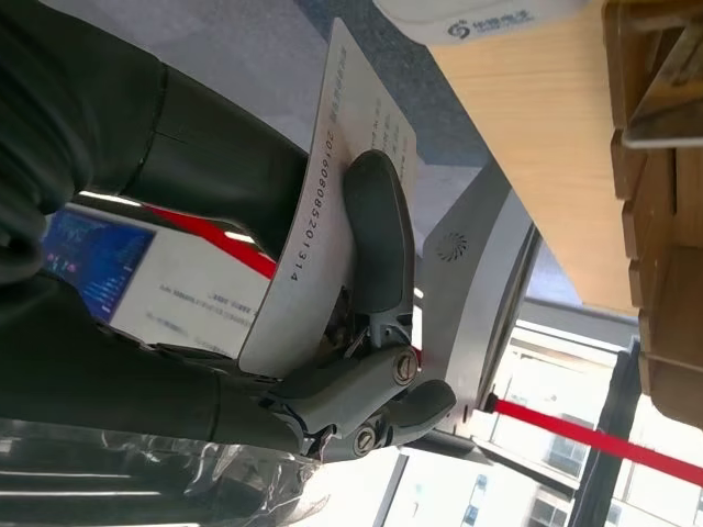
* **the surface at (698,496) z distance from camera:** 2.8 m
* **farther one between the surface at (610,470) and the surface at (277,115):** The surface at (610,470)
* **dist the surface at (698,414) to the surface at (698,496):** 3.5 m
